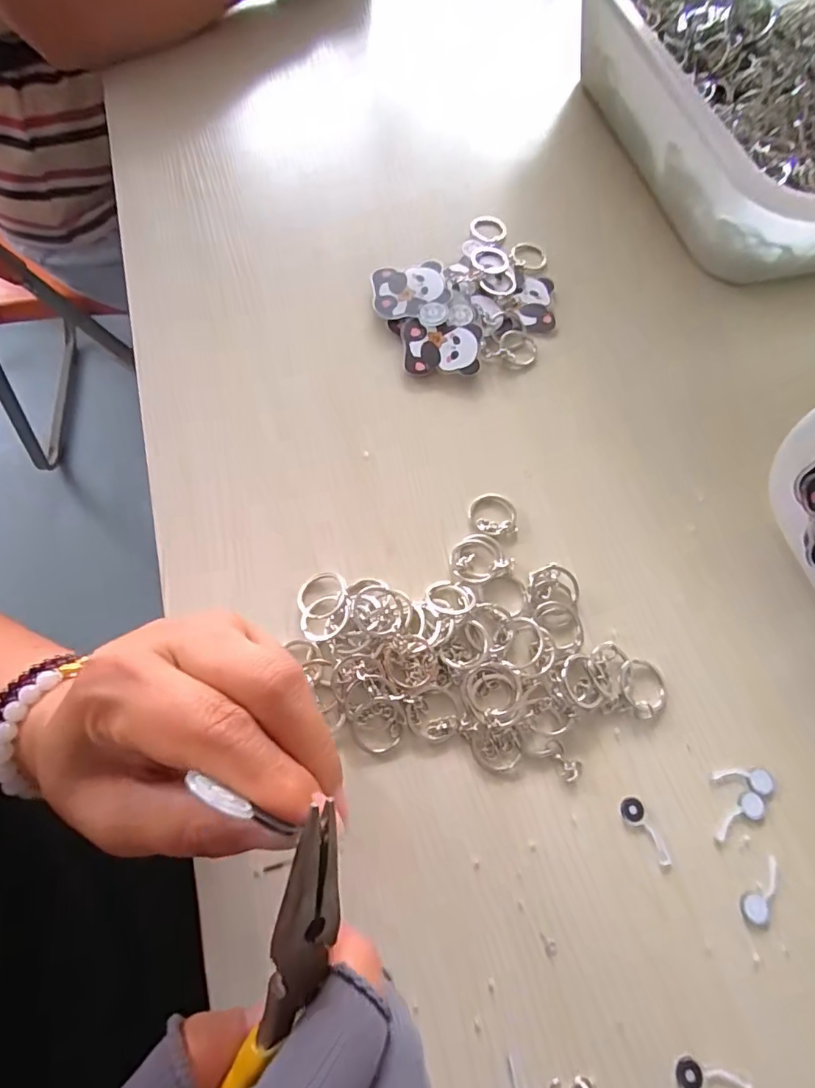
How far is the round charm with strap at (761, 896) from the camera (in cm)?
21.8
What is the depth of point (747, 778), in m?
0.234
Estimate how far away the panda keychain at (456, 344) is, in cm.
31.8
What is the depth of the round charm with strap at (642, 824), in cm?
22.5
